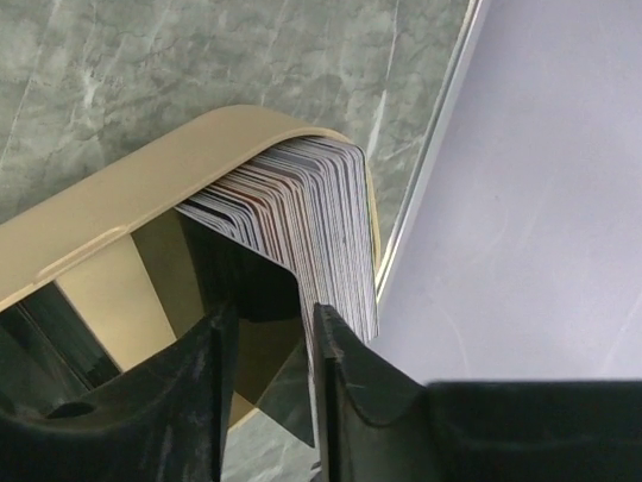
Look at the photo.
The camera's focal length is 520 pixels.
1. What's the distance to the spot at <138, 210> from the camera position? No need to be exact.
Roughly 5 inches from the viewpoint.
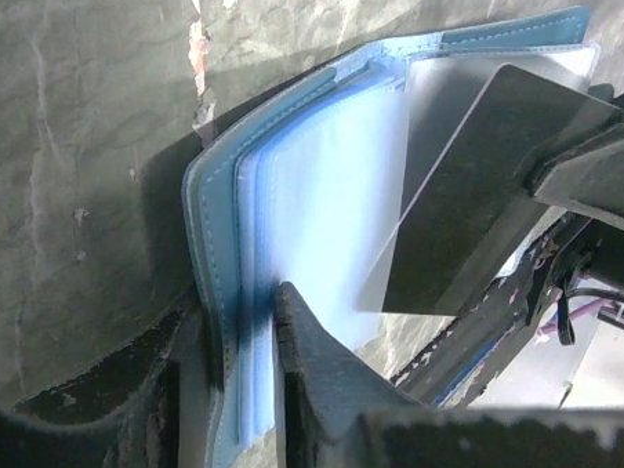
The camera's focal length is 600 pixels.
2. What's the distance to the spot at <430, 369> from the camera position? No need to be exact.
Roughly 13 inches from the viewpoint.
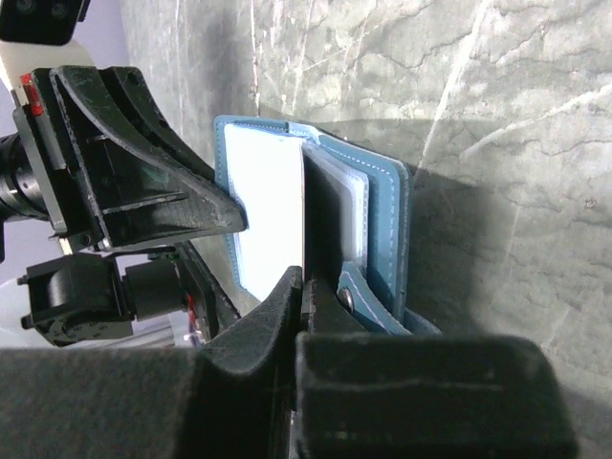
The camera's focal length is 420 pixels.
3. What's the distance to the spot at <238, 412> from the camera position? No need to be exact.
Roughly 2 inches from the viewpoint.
